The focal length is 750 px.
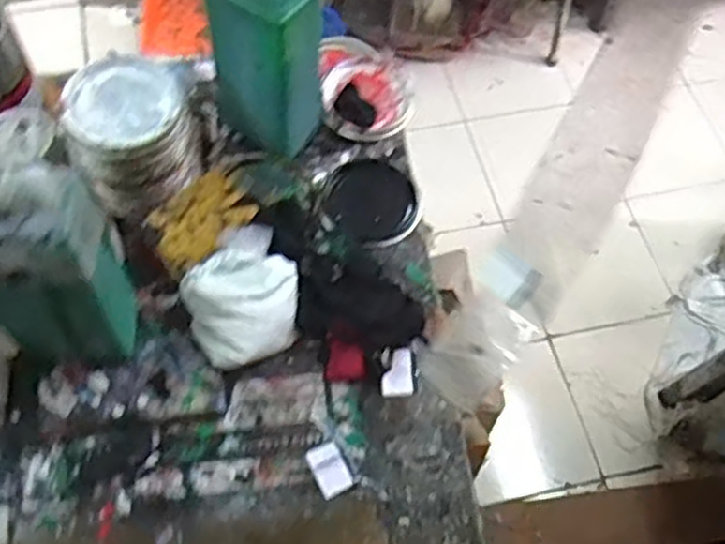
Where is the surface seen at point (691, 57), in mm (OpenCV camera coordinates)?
(902, -587, 2083)

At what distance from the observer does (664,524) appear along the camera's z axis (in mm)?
1368

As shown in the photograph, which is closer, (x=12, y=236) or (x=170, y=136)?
(x=12, y=236)

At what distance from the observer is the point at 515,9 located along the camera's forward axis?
2049 millimetres

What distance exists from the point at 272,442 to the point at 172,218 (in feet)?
0.737

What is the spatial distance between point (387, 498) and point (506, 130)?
4.578ft

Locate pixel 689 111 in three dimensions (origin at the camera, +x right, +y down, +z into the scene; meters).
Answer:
(0.903, -0.443, 2.096)

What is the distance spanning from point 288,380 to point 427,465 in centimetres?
14.3

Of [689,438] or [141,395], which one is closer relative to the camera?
[141,395]

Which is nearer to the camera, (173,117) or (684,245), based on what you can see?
(173,117)

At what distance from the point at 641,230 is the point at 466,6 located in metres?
0.795

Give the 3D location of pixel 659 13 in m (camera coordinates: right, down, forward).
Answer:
(0.838, -0.727, 2.140)

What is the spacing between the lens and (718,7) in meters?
2.077

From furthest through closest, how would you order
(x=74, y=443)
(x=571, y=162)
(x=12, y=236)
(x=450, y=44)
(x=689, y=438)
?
(x=450, y=44)
(x=689, y=438)
(x=74, y=443)
(x=12, y=236)
(x=571, y=162)

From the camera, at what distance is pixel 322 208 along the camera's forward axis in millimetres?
752

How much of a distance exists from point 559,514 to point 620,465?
0.223m

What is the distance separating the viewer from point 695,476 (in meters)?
1.475

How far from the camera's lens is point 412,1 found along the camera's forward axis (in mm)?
1880

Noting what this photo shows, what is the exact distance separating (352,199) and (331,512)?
0.306 metres

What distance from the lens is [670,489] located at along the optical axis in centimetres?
139.9

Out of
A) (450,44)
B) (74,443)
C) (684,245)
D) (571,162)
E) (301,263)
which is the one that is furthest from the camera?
(450,44)

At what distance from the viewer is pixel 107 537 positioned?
1.977 feet

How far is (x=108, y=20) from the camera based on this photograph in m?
2.101
